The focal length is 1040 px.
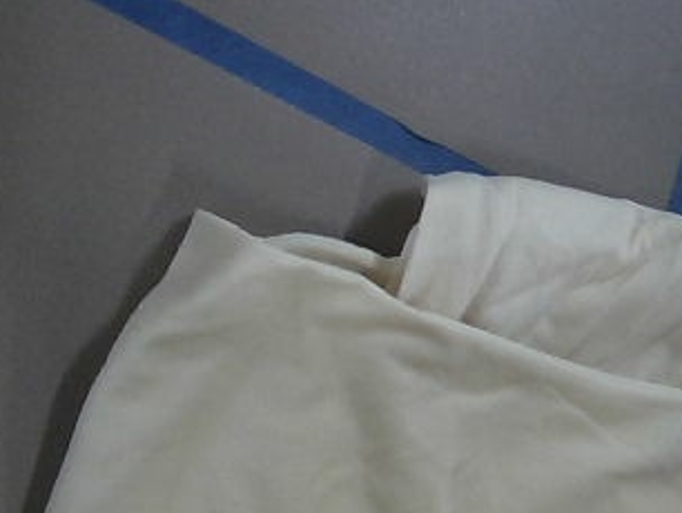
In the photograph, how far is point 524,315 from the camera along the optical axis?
29.5cm

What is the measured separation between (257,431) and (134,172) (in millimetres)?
70

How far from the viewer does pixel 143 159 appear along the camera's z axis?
256 millimetres

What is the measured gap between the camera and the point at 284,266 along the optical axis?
0.255m

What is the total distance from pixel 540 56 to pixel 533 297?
2.81 inches

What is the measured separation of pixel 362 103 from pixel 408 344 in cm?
6.6

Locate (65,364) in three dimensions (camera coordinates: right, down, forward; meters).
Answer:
(-0.064, 0.025, 0.248)

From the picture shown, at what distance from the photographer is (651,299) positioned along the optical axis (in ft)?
1.032

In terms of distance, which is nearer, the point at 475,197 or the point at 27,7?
the point at 27,7

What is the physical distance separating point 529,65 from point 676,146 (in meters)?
0.062

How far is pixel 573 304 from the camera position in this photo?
0.993 ft

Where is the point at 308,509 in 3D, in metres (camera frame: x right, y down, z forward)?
(-0.008, 0.065, 0.267)

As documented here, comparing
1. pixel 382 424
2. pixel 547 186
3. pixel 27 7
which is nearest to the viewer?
pixel 27 7

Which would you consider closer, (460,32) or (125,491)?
(125,491)

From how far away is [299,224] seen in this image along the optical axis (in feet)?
0.894

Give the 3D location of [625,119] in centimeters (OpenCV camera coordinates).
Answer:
(8.9, -4.3, 31.9)

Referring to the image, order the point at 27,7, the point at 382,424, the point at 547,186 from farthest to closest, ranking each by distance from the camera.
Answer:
the point at 547,186
the point at 382,424
the point at 27,7

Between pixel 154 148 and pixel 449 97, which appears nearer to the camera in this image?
pixel 154 148

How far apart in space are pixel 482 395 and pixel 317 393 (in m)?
0.051

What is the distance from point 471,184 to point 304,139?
0.156ft

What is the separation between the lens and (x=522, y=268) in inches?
11.53

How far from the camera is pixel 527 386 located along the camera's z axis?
294 millimetres

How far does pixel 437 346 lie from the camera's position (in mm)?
281
